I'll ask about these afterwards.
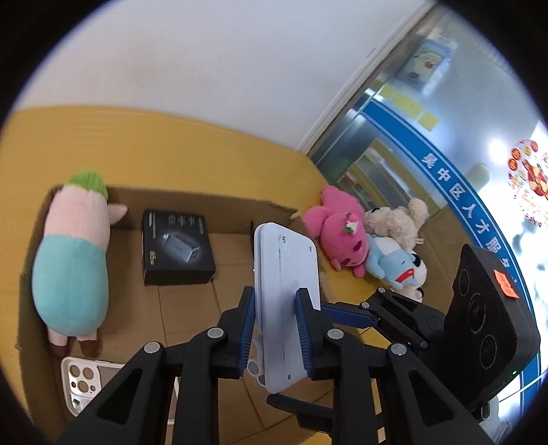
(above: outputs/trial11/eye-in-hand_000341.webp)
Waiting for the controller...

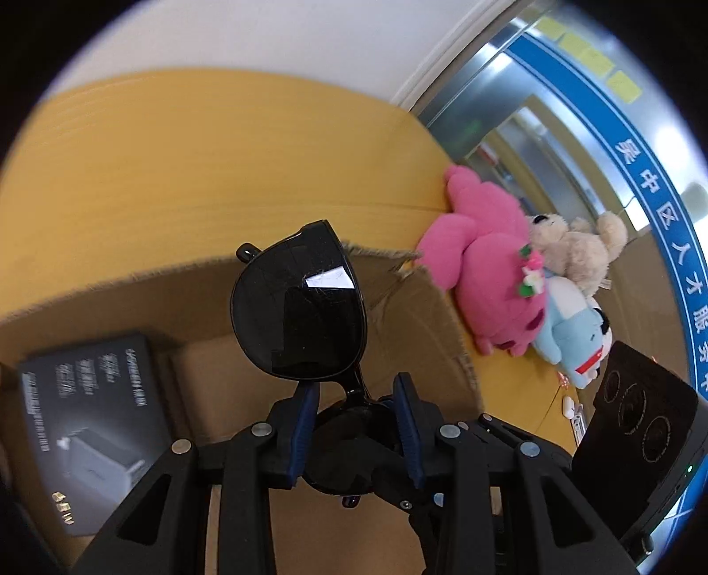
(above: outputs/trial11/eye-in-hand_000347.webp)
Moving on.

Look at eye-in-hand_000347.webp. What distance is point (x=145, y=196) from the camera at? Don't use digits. Seven inches.
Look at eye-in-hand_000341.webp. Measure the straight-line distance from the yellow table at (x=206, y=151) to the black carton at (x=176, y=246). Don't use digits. Fourteen inches.
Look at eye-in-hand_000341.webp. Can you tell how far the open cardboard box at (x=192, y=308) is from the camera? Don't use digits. Ten inches.
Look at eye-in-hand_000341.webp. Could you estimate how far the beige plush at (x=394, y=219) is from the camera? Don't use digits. Twenty inches.
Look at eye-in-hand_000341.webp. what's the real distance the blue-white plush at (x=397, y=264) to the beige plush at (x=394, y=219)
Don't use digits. Five inches.
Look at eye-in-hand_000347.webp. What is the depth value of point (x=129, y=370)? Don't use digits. Four inches.
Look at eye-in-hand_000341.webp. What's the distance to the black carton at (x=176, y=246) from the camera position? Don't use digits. Ten inches.
